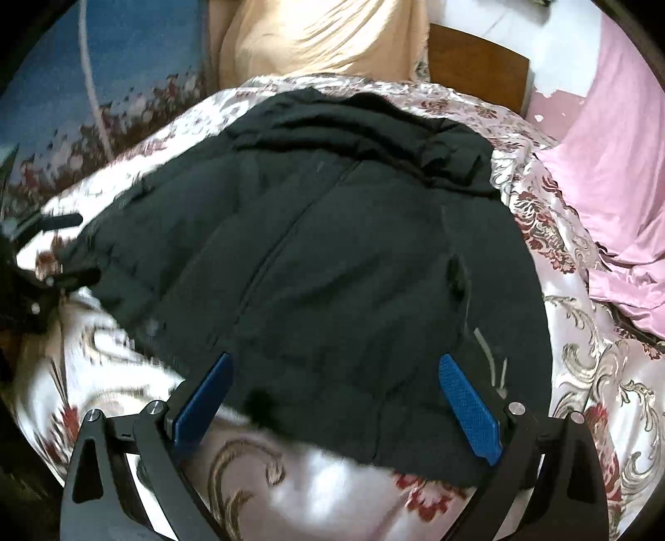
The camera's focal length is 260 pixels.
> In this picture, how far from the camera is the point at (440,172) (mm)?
340 millimetres
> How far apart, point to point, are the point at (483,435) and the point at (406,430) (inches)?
2.0 inches
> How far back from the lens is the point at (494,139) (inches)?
24.0 inches
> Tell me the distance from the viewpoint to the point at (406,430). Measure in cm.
10.5 centimetres
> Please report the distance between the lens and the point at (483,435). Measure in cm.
6.1 centimetres
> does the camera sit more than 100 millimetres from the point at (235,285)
yes
